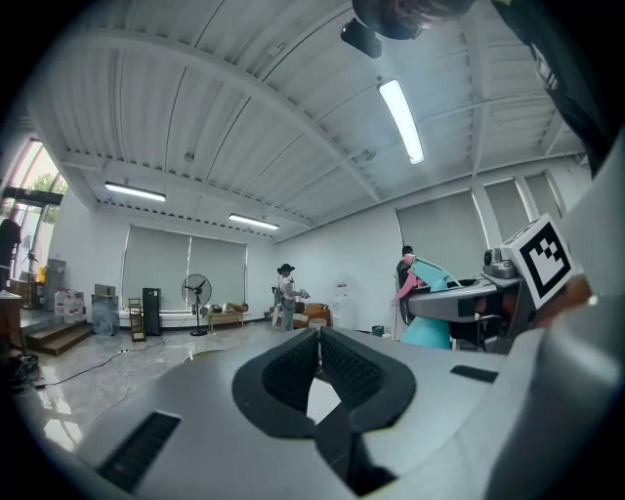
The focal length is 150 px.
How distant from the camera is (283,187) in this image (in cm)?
252.0

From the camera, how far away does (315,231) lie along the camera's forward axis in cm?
388.9

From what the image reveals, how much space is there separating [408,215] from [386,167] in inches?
42.50

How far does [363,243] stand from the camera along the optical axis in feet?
9.886

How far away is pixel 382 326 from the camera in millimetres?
2255

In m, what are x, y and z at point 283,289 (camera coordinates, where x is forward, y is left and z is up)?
(2.571, 0.523, -0.710)

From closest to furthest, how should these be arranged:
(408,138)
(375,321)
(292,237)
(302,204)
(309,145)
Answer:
(408,138) → (309,145) → (375,321) → (302,204) → (292,237)

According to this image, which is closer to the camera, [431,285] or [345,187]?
[431,285]

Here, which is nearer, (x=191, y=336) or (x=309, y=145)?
(x=309, y=145)

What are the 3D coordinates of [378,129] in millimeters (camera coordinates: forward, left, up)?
(1378, -783, 1447)

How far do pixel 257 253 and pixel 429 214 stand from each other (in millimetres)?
4622

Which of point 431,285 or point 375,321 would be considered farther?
point 375,321

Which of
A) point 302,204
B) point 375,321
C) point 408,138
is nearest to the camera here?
point 408,138

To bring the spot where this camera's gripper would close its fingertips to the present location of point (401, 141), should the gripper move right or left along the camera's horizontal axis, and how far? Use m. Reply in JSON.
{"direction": "right", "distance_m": 1.166}

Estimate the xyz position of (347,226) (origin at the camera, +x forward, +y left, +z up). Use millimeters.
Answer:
(3314, -792, 558)

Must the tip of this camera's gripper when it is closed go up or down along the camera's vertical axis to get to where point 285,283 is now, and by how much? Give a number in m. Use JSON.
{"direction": "down", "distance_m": 0.554}

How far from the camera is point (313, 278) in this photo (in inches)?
147.44

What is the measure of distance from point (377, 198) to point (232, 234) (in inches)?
155.85

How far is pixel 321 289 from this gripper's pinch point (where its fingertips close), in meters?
3.563

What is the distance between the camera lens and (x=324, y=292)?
3479 mm

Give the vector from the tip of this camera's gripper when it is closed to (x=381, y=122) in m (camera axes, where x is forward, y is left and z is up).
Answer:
(1.170, -0.778, 1.521)

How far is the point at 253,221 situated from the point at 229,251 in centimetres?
176.7

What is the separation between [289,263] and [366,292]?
2.441 metres

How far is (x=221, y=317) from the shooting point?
3140 millimetres

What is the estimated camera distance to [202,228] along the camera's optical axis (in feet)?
11.395

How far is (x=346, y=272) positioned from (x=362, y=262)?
1.469 feet

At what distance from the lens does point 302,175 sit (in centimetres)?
222.3
